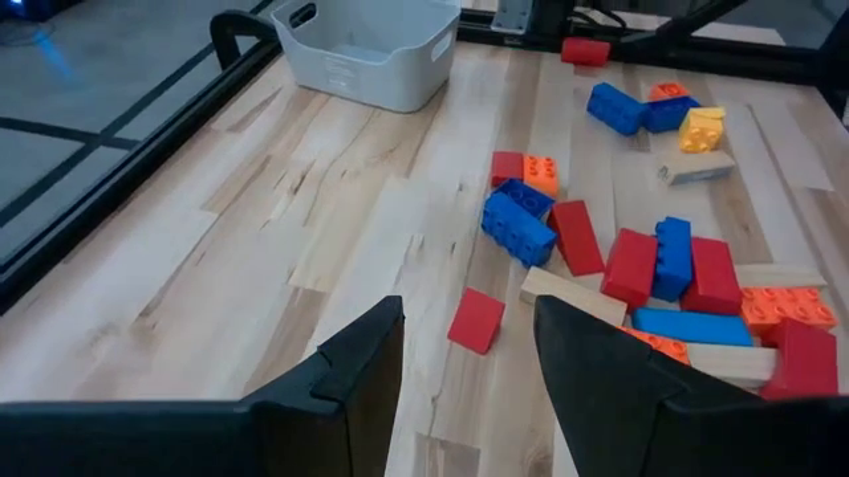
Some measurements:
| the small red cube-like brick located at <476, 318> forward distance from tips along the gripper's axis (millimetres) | 174 |
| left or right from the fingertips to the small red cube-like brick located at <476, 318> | right |
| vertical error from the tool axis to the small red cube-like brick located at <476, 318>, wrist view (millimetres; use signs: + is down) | +101 |
